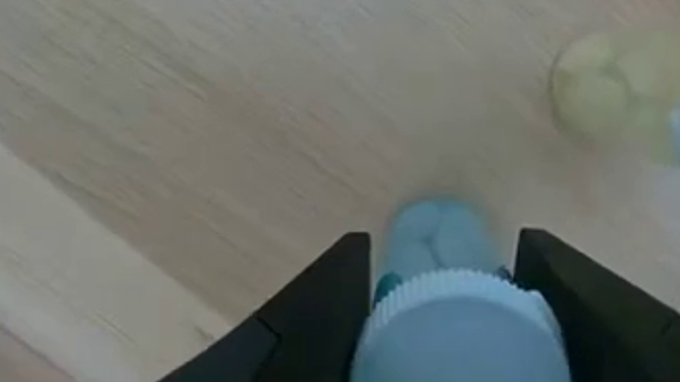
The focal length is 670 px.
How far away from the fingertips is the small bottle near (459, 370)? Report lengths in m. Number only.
0.036

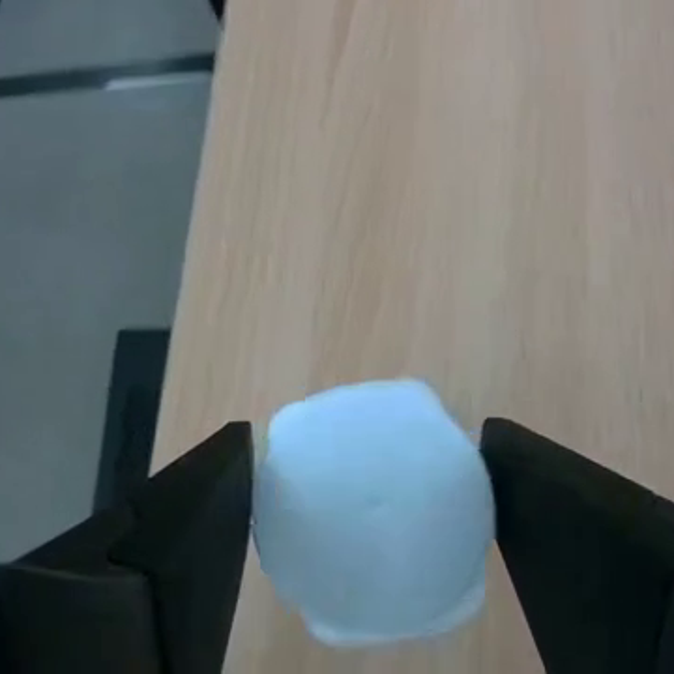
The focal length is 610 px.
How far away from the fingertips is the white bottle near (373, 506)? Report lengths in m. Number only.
0.020

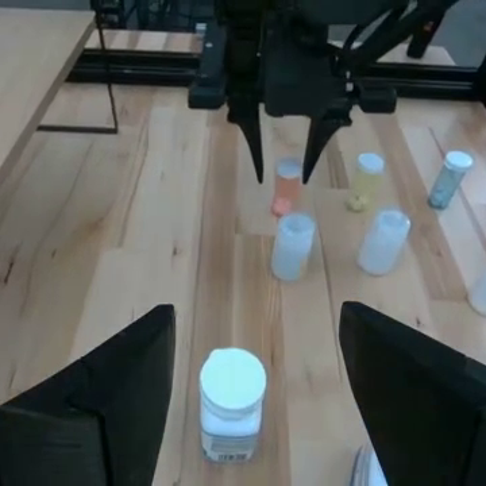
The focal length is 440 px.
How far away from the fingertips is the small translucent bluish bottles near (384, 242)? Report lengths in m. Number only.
0.313

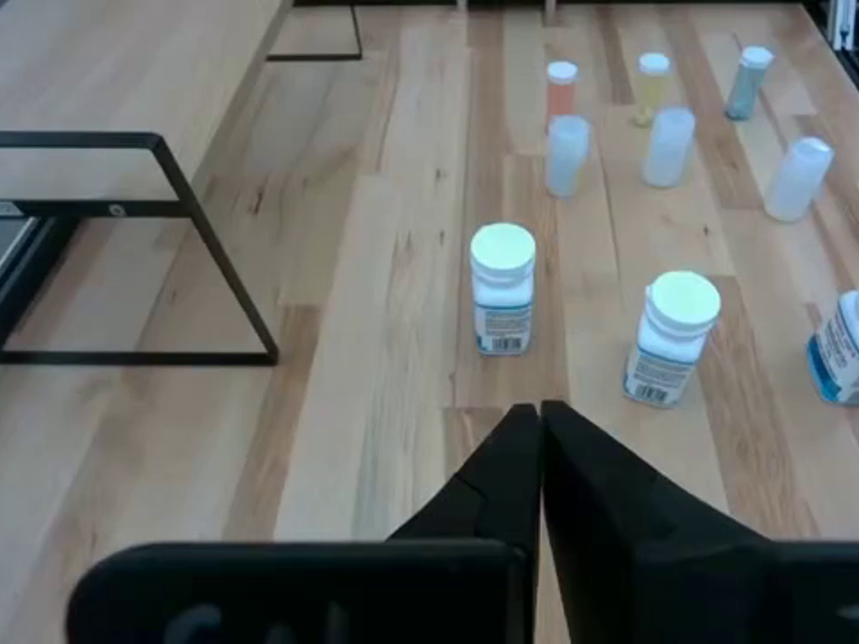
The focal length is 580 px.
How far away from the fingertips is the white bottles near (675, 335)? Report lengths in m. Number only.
0.233

